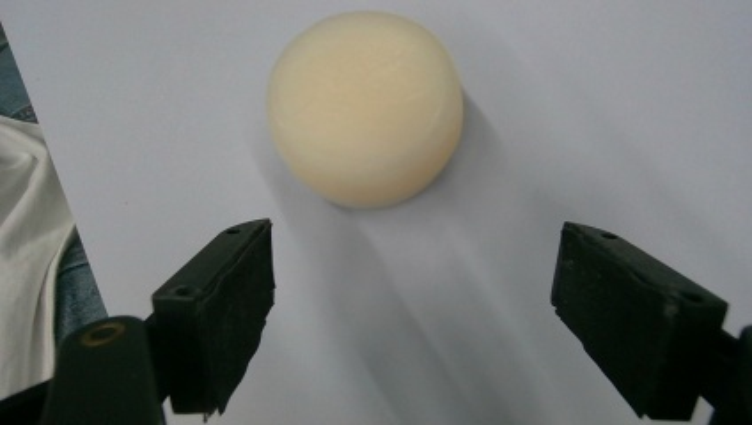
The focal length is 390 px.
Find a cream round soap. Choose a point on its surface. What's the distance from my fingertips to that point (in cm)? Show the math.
Where the fingertips would meet: at (405, 234), depth ~ 11.2 cm
Cream round soap: at (364, 94), depth ~ 12.1 cm
Forward = object depth - fingertip depth = 12.1 - 11.2 = 0.9 cm
Right of the fingertips ~ -1.2 cm
Down from the fingertips ~ -4.4 cm
Total distance = sqrt(forward**2 + right**2 + down**2) = sqrt(0.9**2 + (-1.2)**2 + (-4.4)**2) = 4.6 cm
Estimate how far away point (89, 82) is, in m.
0.18
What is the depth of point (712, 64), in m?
0.15
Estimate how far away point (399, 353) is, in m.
0.13
